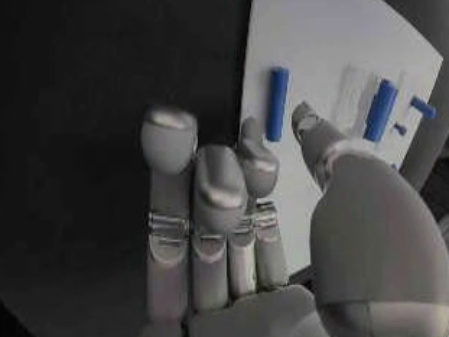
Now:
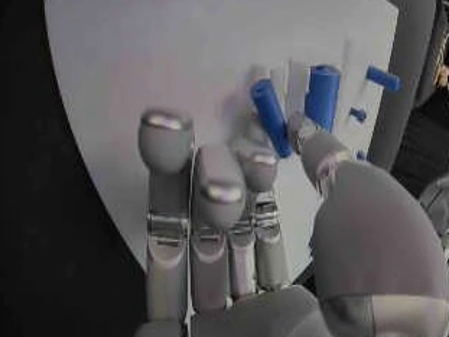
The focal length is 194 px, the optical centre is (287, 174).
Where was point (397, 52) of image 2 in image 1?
[437, 91]
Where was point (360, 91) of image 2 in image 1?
[404, 112]
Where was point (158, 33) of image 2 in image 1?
[308, 20]
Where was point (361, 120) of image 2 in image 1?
[401, 134]
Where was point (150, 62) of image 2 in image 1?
[300, 35]
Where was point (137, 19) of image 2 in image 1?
[301, 6]
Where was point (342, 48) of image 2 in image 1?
[398, 76]
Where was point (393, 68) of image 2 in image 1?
[432, 102]
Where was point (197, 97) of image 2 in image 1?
[316, 69]
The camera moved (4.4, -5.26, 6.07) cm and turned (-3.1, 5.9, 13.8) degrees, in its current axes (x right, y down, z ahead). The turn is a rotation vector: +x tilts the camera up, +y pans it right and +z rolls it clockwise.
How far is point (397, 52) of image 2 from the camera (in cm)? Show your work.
Match in image 1: (437, 91)
Lens distortion: too large to triangulate
Depth by eye ≈ 31.5 cm
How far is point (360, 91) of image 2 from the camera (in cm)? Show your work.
Match in image 1: (404, 112)
Lens distortion: too large to triangulate
Depth by eye ≈ 24.8 cm
